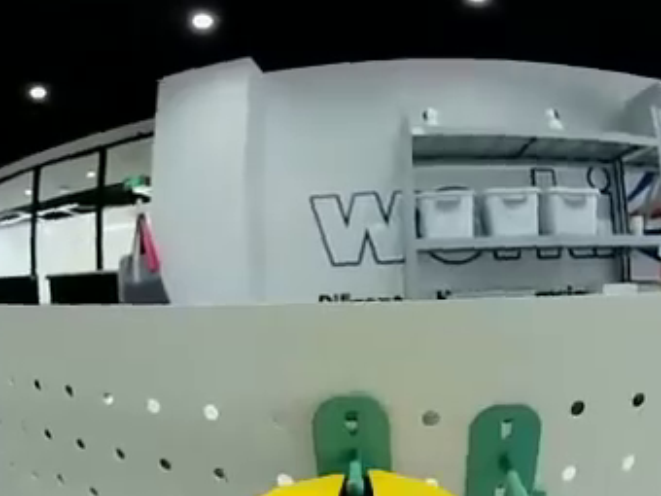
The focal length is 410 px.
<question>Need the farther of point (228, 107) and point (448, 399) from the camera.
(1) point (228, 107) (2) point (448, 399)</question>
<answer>(1)</answer>
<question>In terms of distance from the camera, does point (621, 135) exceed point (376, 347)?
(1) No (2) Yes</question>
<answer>(2)</answer>
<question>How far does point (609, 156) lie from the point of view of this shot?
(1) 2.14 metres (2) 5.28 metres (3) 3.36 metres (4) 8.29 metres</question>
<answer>(1)</answer>
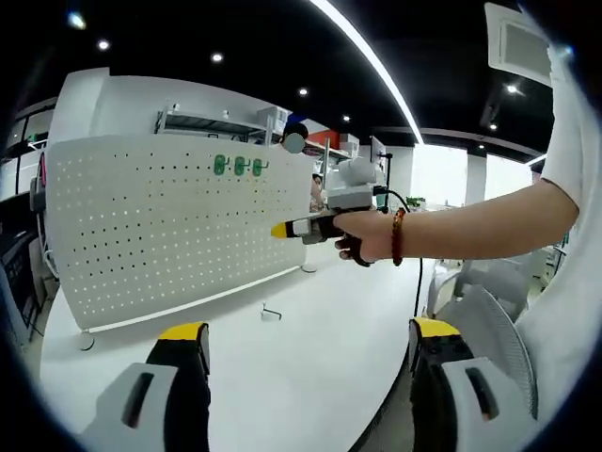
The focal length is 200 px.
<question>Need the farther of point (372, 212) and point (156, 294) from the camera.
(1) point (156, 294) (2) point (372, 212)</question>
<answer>(1)</answer>
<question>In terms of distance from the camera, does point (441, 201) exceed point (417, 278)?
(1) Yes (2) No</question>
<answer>(1)</answer>
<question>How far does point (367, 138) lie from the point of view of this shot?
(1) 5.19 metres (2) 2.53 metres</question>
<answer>(1)</answer>
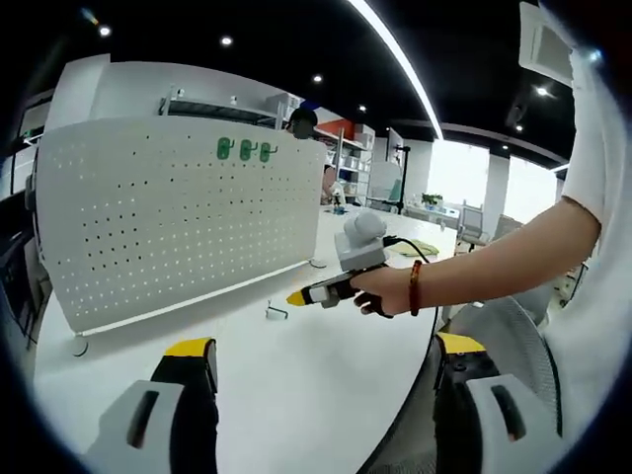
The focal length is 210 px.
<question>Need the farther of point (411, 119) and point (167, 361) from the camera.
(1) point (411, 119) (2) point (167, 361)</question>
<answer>(1)</answer>
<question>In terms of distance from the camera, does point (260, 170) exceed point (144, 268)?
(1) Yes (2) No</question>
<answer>(1)</answer>
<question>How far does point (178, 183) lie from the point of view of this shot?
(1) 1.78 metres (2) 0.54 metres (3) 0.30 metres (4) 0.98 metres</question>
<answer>(3)</answer>
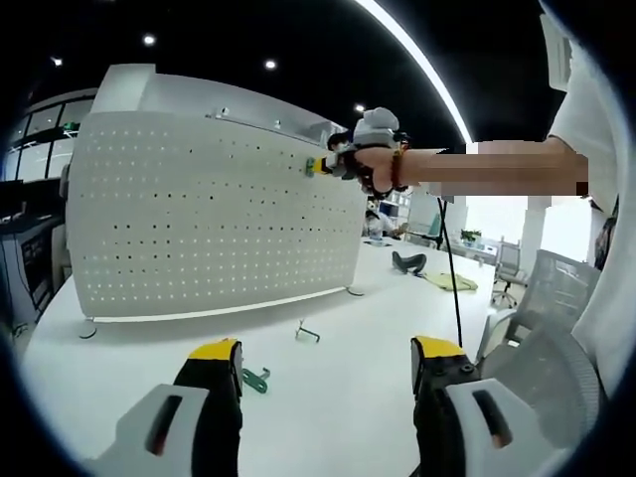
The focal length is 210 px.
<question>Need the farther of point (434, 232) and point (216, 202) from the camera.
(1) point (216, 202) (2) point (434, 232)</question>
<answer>(2)</answer>
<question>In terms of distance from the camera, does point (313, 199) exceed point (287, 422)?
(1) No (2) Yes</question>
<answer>(2)</answer>
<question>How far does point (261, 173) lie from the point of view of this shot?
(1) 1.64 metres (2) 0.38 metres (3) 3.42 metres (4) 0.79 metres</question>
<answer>(2)</answer>
